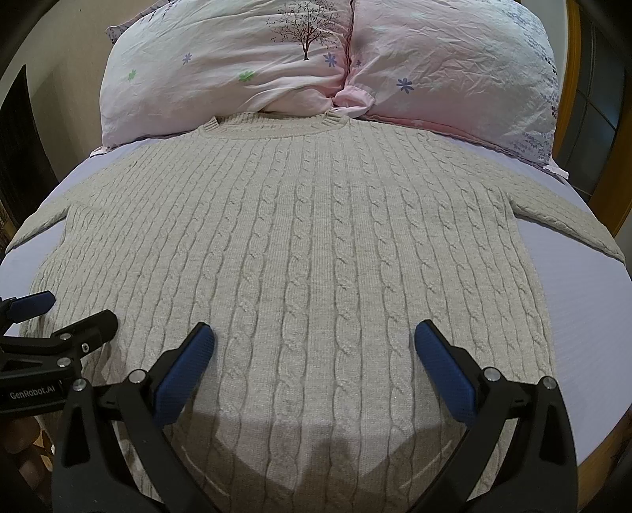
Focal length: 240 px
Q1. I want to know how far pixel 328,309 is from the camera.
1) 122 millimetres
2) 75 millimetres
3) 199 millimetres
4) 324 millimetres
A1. 1)

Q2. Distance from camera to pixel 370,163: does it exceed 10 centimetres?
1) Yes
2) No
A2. 1)

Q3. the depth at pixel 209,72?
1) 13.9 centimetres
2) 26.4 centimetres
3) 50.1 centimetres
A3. 2)

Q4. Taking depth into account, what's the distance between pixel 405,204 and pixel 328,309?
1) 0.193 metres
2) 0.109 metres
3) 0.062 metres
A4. 2)

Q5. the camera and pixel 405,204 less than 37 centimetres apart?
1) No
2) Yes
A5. 2)

